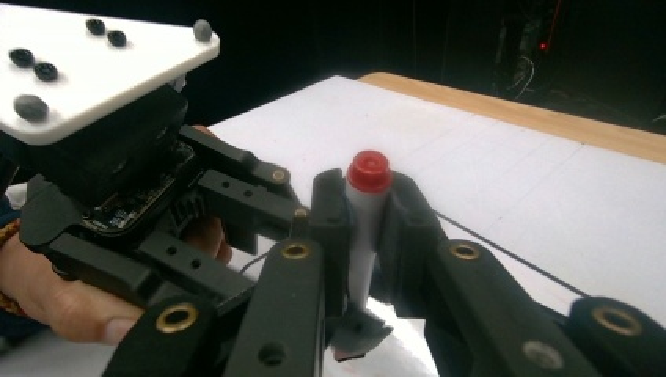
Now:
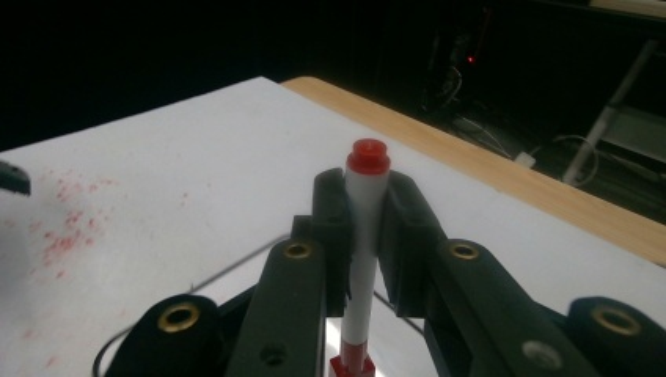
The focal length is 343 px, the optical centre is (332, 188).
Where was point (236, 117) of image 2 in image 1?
[319, 108]
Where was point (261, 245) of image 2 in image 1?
hidden
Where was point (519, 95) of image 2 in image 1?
[604, 75]
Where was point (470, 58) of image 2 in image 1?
[543, 45]
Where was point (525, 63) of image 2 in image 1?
[609, 40]
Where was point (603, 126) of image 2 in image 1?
out of view
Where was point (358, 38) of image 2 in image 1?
[420, 39]
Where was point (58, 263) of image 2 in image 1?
hidden
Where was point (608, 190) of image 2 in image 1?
out of view
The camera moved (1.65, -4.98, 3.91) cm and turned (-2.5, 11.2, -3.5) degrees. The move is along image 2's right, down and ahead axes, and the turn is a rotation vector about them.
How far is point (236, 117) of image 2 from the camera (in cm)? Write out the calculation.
Same point in image 1: (319, 108)
Lens distortion: small
Without the rotation = (319, 108) rotated by (2.5, -11.2, 3.5) degrees = (256, 87)
Shift in y = 87 − 117 = -30 px
Pixels from centre = 87 − 188 = -101 px
Depth = (focal length × move down − pixels from centre × move ahead) / shift = (343 × (-4.98) − (-101) × 3.91) / (-30) = (-1708.14 − (-394.91)) / (-30) = -1313.23 / (-30) = 43.8 cm
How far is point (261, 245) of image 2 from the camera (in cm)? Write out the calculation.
Same point in image 1: hidden, so can't triangulate
Estimated depth ≈ 27.3 cm
